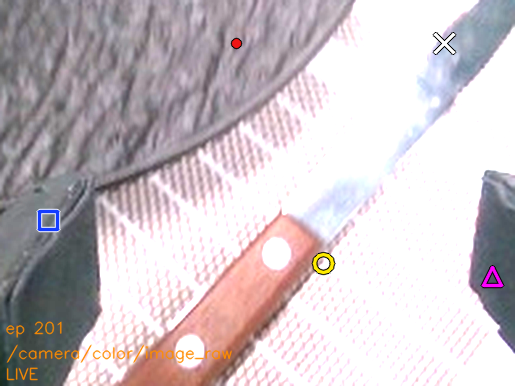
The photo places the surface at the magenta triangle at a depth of 4 in.
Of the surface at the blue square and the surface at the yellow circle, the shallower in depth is the surface at the blue square.
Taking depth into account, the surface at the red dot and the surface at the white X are 2 in apart.
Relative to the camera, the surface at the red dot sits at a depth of 5 in.
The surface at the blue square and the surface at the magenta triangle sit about 3 in from each other.
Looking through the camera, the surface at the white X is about 6 in away.
